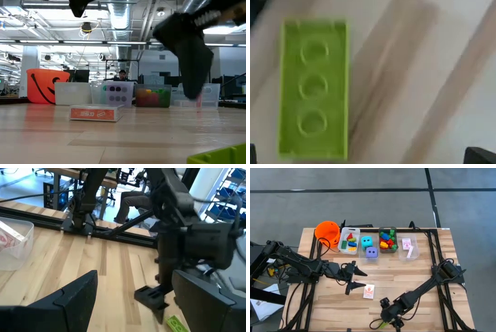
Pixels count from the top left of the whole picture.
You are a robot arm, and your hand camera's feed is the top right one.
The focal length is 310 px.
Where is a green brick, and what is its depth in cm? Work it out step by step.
Pixel: (312, 89)
Endpoints: (312, 20), (312, 160)
Span in the image = 160 - 20 = 140 px
Actual span ≈ 6.3 cm
Distance = focal length · actual span / span in the image = 310 · 6.3 / 140 = 13.9 cm
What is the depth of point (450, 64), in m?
0.15
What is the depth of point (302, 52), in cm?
14.1
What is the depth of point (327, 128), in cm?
13.7
